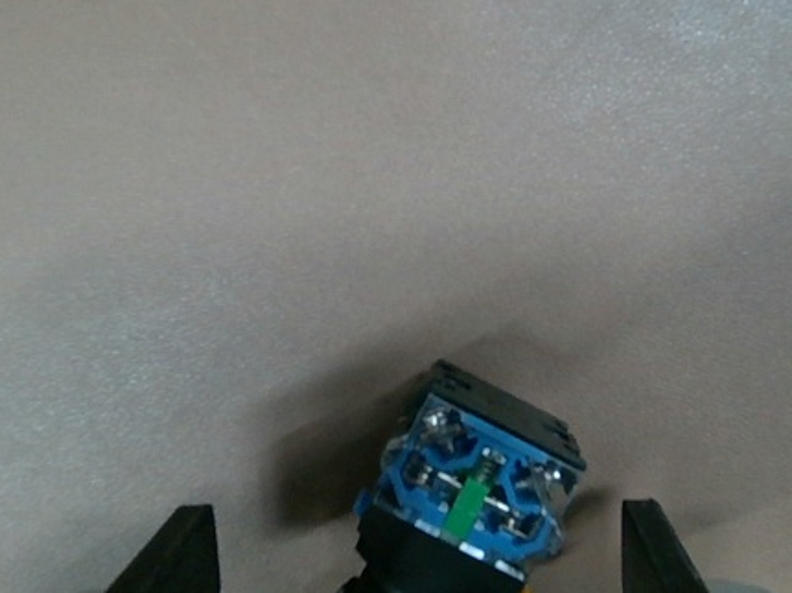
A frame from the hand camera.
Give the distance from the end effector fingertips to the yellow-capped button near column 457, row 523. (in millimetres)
32
